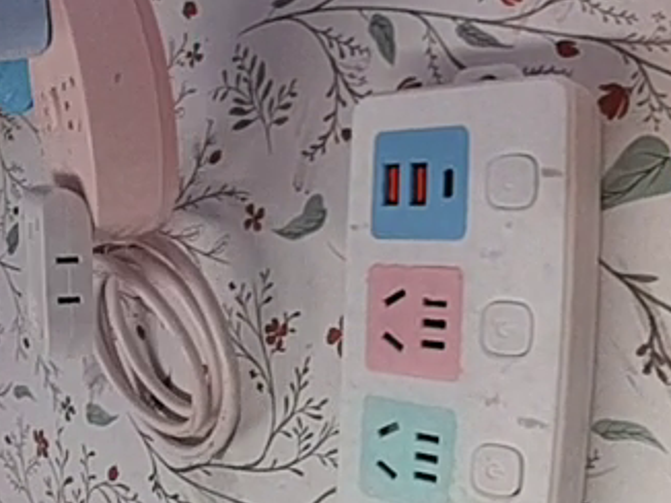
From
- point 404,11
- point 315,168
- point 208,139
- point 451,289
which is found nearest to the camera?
point 451,289

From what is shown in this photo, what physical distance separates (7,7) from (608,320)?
21.4 cm

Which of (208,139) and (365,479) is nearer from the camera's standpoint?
(365,479)

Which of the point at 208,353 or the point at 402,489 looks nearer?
the point at 402,489

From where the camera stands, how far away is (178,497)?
32.5 centimetres

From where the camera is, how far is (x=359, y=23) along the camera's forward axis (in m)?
0.267

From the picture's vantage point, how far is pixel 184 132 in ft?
1.082

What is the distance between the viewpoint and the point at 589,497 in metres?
0.204

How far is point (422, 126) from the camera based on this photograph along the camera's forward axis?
0.699ft

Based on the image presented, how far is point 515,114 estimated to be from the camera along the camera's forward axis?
19.3 centimetres

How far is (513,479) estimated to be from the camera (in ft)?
0.622

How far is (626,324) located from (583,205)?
0.042 m

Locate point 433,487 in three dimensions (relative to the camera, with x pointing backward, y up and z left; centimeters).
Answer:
(-20.6, -7.2, -2.9)

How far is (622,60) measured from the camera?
0.664 ft

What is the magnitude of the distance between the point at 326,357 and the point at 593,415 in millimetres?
107

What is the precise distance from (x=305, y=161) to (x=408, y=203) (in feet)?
0.255

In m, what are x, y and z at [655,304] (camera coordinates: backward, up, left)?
(-0.195, -0.017, -0.095)
